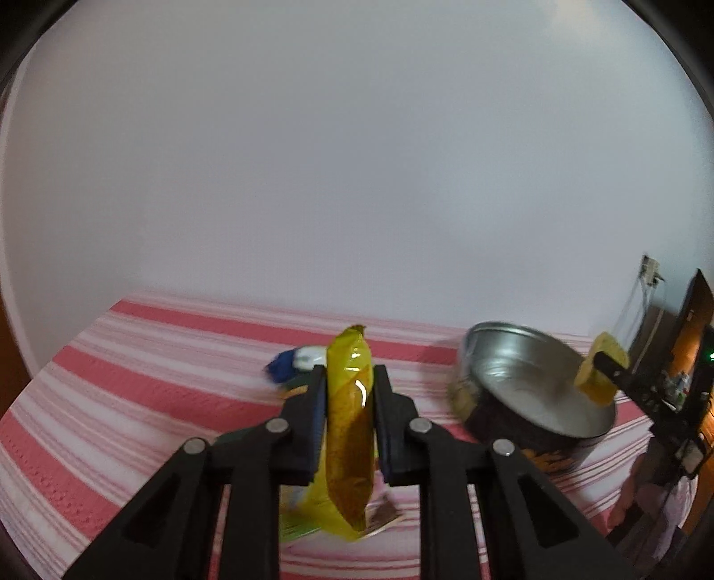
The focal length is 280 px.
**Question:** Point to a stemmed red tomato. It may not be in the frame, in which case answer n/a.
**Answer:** n/a

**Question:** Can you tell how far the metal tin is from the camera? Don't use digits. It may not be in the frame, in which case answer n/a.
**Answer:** Thirty-five centimetres.

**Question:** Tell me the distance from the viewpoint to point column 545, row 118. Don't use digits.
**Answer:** Thirty-two centimetres.

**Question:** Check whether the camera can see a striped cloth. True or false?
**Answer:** True.

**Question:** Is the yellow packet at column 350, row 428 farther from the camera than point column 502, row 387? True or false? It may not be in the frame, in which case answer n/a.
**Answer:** False.

